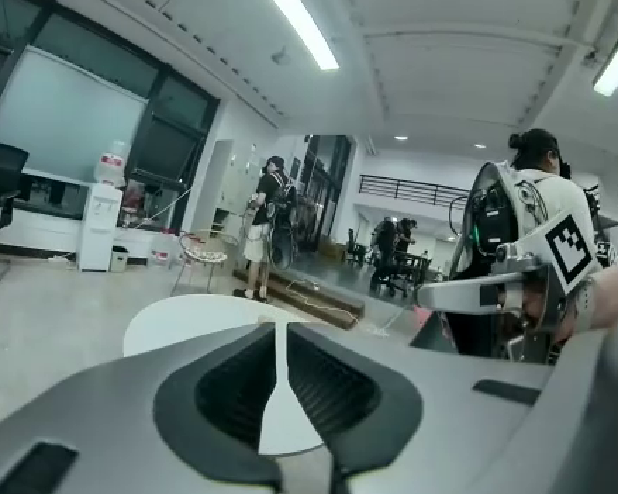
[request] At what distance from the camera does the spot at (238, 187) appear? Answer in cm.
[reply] Looks like 266.7 cm.
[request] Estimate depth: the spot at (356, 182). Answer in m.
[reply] The spot at (356, 182) sits about 5.731 m away.
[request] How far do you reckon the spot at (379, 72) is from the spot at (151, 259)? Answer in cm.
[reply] Close to 345.6 cm.
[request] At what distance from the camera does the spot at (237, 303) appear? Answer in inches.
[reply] About 25.2 in.
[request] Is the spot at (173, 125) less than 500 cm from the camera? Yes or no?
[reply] Yes
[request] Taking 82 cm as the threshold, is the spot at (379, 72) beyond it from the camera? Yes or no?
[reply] Yes
